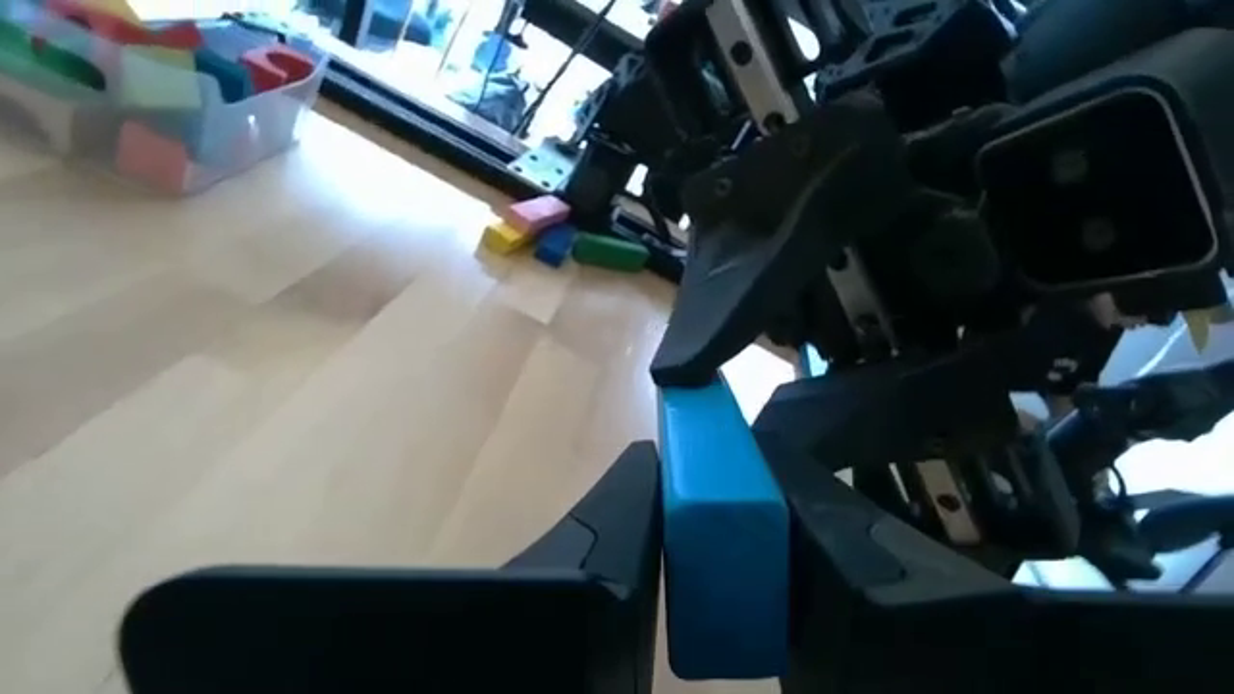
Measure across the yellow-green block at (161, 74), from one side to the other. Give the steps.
Actual size ≈ 3.0 cm
Edges: (160, 106), (163, 48)
Size in the image = sqrt((163 - 160)^2 + (106 - 48)^2) = 58 px
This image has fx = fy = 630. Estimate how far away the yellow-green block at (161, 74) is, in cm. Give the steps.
Distance = focal length * actual size / size in the image = 630 * 3.0 / 58 = 32.6 cm
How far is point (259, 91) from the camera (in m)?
0.42
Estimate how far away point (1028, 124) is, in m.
0.14
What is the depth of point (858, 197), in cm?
14.2
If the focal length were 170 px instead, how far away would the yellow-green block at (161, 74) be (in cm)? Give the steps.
Distance = focal length * actual size / size in the image = 170 * 3.0 / 58 = 8.8 cm
